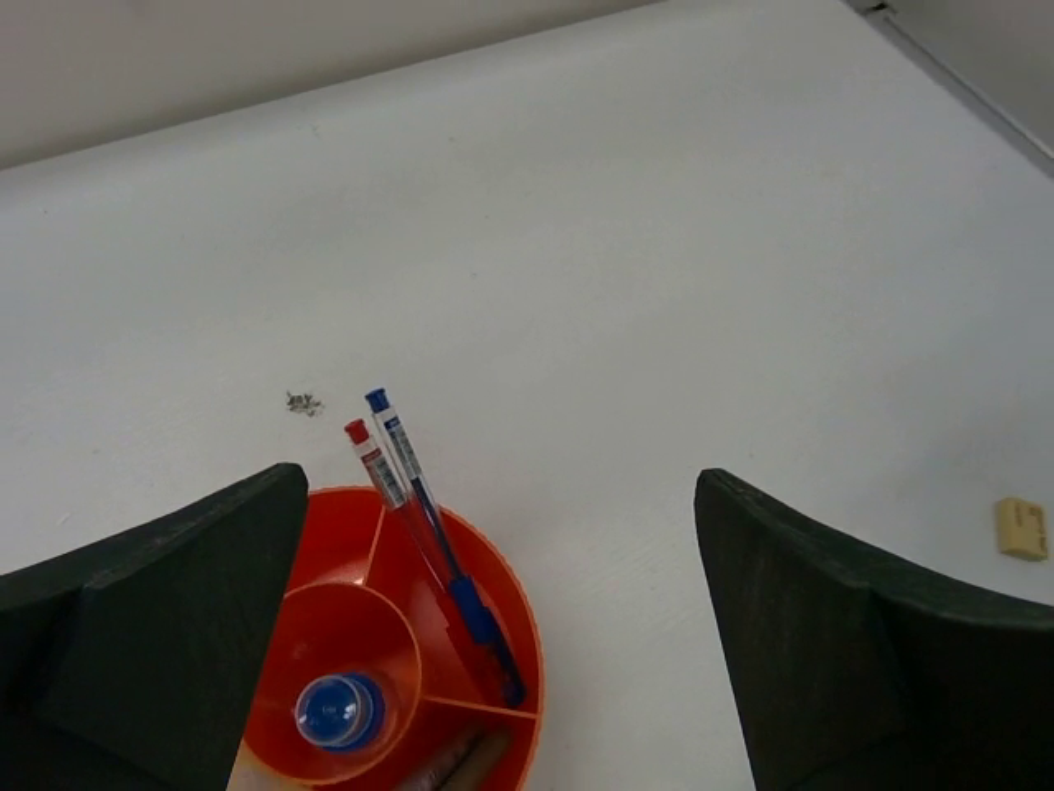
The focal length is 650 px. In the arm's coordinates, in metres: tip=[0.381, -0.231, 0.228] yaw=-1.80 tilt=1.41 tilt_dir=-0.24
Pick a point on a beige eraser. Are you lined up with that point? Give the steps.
Beige eraser: pixel (1018, 519)
Spot straight below the gripper: (475, 607)
Gap right in the picture ≈ 0.316 m
Gap up in the picture ≈ 0.072 m
Picture right, in the arm's axes = (cos(yaw), sin(yaw)) = (cos(-1.80), sin(-1.80)) = (-0.227, -0.974)
Picture up, in the arm's axes = (-sin(yaw), cos(yaw)) = (0.974, -0.227)
Move = gap right * picture right + gap up * picture up = 0.316 * (-0.227, -0.974) + 0.072 * (0.974, -0.227) = (-0.002, -0.324) m
Target = tip + move = (0.381, -0.231) + (-0.002, -0.324) = (0.379, -0.555) m
Length of the move = sqrt((-0.002)^2 + (-0.324)^2) = 0.324 m
Lined up (within 0.02 m)? 0.324 >= 0.02, so no
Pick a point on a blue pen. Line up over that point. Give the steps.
Blue pen: pixel (481, 622)
Spot straight below the gripper: (475, 607)
Gap right in the picture ≈ 0.003 m
Gap up in the picture ≈ -0.005 m
Picture right, in the arm's axes = (cos(yaw), sin(yaw)) = (cos(-1.80), sin(-1.80)) = (-0.227, -0.974)
Picture up, in the arm's axes = (-sin(yaw), cos(yaw)) = (0.974, -0.227)
Move = gap right * picture right + gap up * picture up = 0.003 * (-0.227, -0.974) + (-0.005) * (0.974, -0.227) = (-0.006, -0.002) m
Target = tip + move = (0.381, -0.231) + (-0.006, -0.002) = (0.375, -0.233) m
Length of the move = sqrt((-0.006)^2 + (-0.002)^2) = 0.006 m
Lined up already (within 0.02 m)? 0.006 < 0.02, so yes
